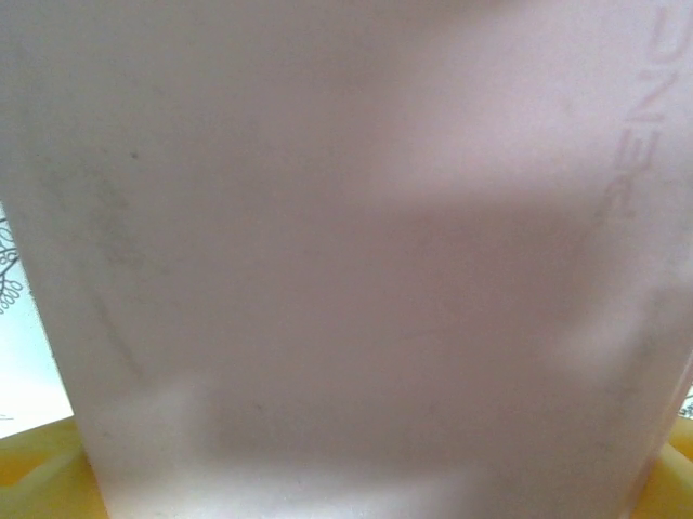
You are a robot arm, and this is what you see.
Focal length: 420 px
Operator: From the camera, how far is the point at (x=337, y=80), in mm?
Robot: I'd say 43 mm.
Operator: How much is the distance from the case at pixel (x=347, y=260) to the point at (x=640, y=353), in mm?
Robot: Looks like 41 mm.
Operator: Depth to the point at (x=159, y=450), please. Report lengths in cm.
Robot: Roughly 6.1 cm from the viewpoint.
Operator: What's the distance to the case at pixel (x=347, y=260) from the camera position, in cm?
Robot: Depth: 5.1 cm.
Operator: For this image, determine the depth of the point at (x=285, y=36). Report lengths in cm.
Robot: That's 4.2 cm.
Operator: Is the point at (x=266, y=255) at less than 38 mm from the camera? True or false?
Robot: False.
